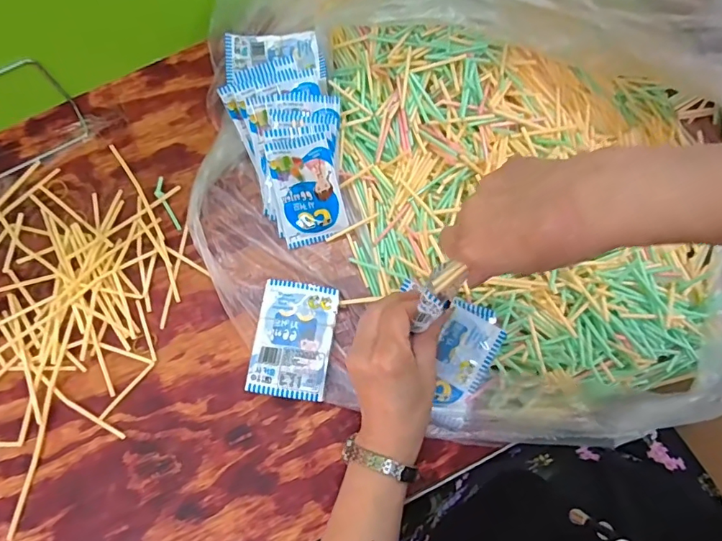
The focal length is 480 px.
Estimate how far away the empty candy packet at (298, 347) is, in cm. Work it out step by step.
Opposite edges: (302, 283), (282, 398)
Real size ≈ 10.8 cm
Size in the image = √((302 − 282)² + (398 − 283)²) = 117 px
Depth = focal length × real size ÷ size in the image = 480 × 10.8 ÷ 117 = 44.3 cm
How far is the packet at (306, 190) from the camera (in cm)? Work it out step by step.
Opposite edges: (293, 135), (317, 243)
Real size ≈ 10.8 cm
Size in the image = √((317 − 293)² + (243 − 135)²) = 111 px
Depth = focal length × real size ÷ size in the image = 480 × 10.8 ÷ 111 = 46.7 cm
